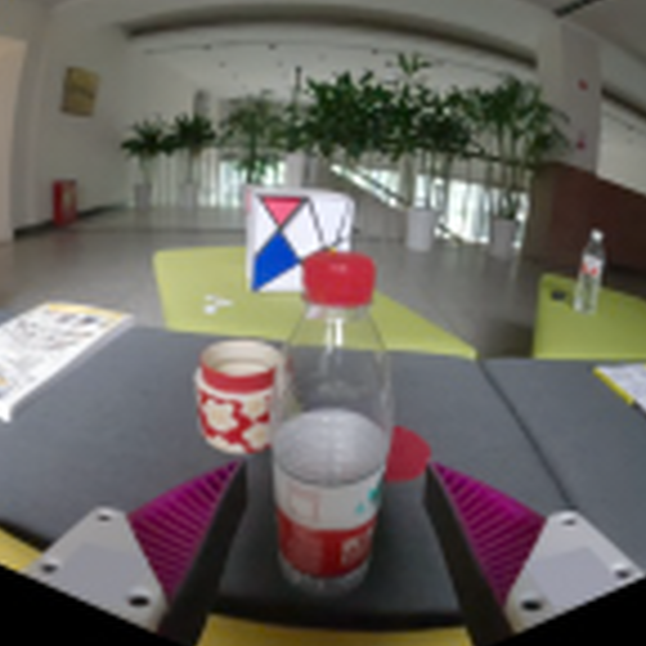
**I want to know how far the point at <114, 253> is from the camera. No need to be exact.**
Estimated at 285 cm.

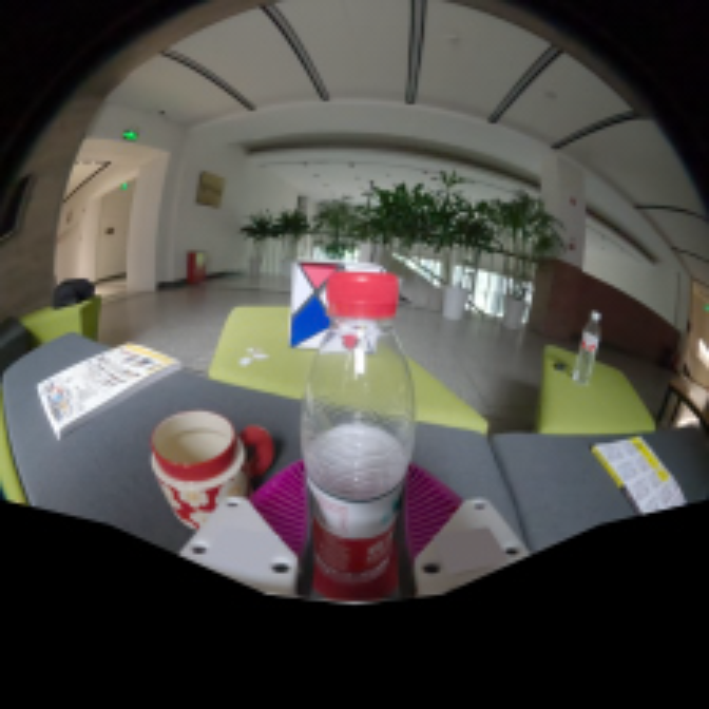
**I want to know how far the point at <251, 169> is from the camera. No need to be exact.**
Estimated at 487 cm.

